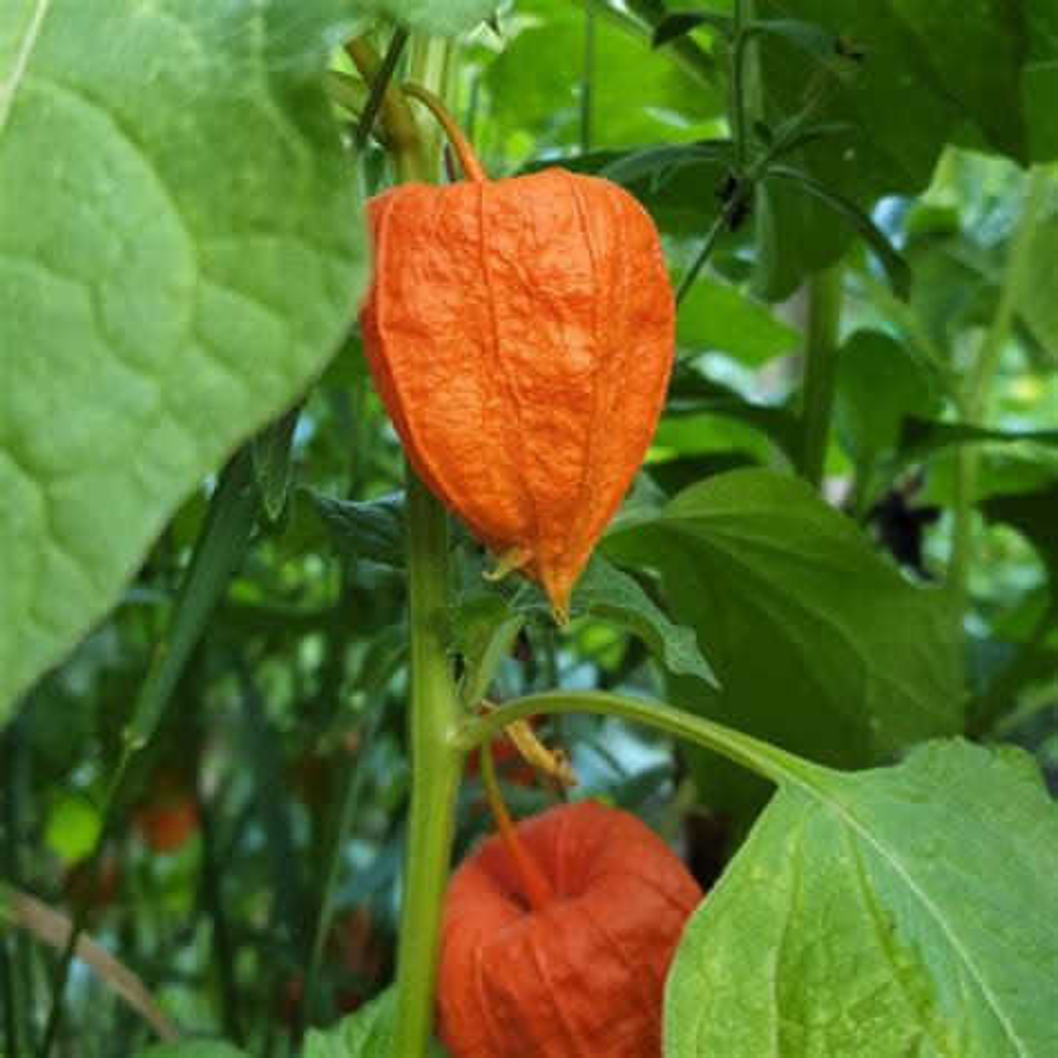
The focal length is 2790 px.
The span of the green leaf at column 795, row 626 from edge to edge is 5.5 cm.
The thick vertical stem at column 820, row 371 lies at a distance from the orange lantern husk at column 521, row 353 of about 19.9 cm.
Edge to edge, the thick vertical stem at column 820, row 371 spans 0.6 cm.
